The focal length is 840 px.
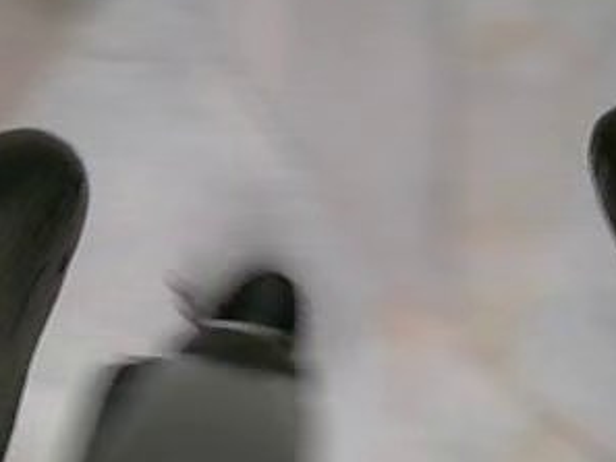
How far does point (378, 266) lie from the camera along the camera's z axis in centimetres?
65.4

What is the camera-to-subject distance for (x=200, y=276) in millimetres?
644

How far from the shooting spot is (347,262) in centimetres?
65.1

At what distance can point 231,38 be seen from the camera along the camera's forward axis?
645 millimetres

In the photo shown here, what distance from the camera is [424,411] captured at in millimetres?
666

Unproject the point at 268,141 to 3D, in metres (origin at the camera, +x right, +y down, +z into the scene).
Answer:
(-0.031, -0.069, 0.641)

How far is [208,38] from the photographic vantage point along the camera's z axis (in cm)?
64.8

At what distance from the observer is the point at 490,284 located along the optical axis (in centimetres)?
66.2

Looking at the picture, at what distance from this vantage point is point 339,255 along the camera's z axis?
650 millimetres

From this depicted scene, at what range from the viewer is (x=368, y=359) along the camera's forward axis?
659 millimetres

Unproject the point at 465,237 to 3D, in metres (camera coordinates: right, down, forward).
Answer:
(0.118, 0.003, 0.658)
